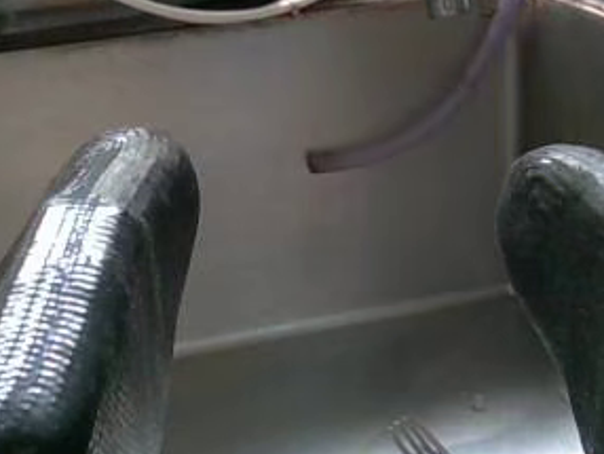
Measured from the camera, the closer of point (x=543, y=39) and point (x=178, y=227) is point (x=178, y=227).
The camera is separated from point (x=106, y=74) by 48.3 cm.
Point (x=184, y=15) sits 46.1 cm from the camera.
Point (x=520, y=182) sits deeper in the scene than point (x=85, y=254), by 3.3 cm.
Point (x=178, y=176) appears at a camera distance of 9.4 cm.
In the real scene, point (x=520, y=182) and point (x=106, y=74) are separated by 41.5 cm, point to point.
